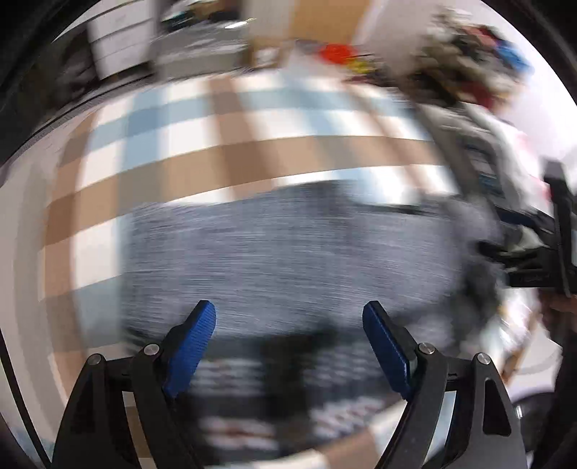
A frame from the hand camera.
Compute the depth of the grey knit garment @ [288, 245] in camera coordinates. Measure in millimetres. 185
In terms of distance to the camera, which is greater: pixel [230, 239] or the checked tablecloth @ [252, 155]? checked tablecloth @ [252, 155]
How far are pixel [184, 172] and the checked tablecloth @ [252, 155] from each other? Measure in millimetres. 71
